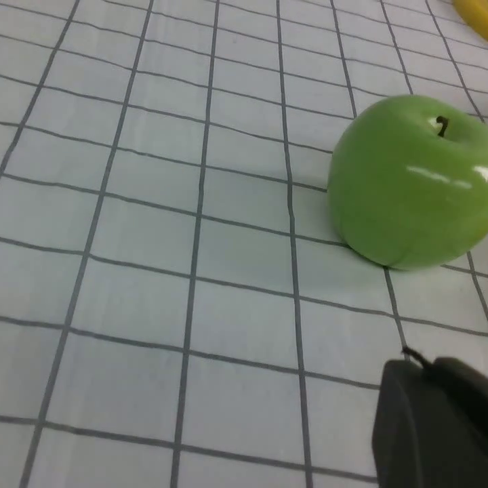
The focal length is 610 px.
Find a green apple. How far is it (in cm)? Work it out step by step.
Position in the image: (421, 165)
Endpoints: (377, 262), (454, 108)
Size in the image = √((454 - 377)² + (262 - 108)²) = 172 px
Real size ≈ 7.8 cm
Depth = focal length · real size / size in the image = 610 · 7.8 / 172 = 27.7 cm
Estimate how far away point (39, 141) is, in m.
0.315
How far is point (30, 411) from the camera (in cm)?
21.6
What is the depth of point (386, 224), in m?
0.275
